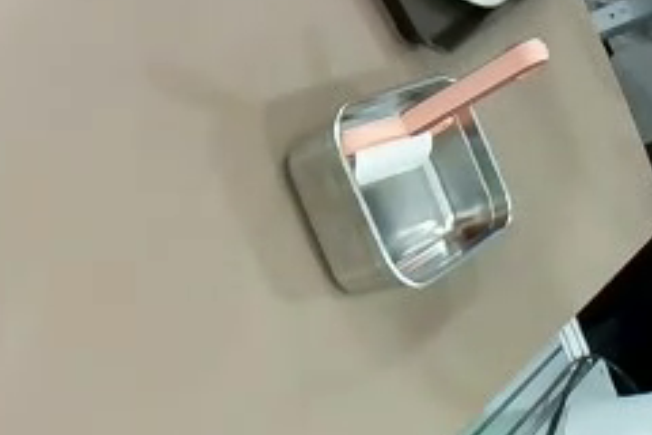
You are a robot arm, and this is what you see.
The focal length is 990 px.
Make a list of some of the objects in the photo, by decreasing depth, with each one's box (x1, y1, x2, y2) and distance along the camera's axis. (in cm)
metal square container: [288, 79, 511, 294], 73.8 cm
pink spatula: [340, 38, 549, 185], 65.2 cm

